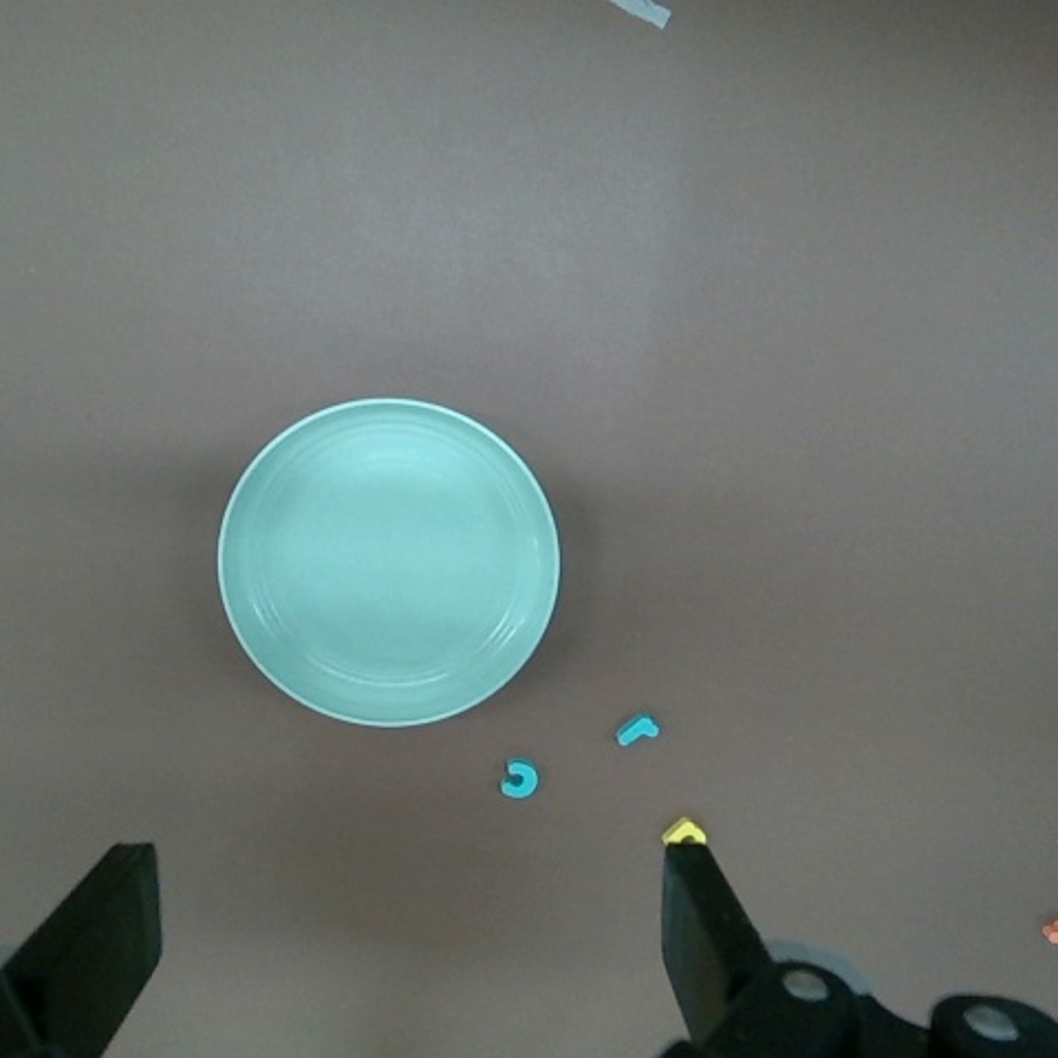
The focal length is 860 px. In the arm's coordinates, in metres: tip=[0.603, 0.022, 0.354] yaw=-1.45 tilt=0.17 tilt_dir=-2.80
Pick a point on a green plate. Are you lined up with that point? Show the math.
Green plate: at (389, 538)
Spot straight below the gripper: (426, 493)
Gap right in the picture ≈ -0.023 m
Gap up in the picture ≈ -0.027 m
Picture right, in the arm's axes = (cos(yaw), sin(yaw)) = (cos(-1.45), sin(-1.45)) = (0.121, -0.993)
Picture up, in the arm's axes = (-sin(yaw), cos(yaw)) = (0.993, 0.121)
Move = gap right × picture right + gap up × picture up = -0.023 × (0.121, -0.993) + (-0.027) × (0.993, 0.121) = (-0.030, 0.020) m
New position = tip + move = (0.603, 0.022) + (-0.030, 0.020) = (0.573, 0.042) m
Length of the move = √((-0.030)² + 0.020²) = 0.036 m
Lined up (within 0.02 m)? 0.036 ≥ 0.02, so no
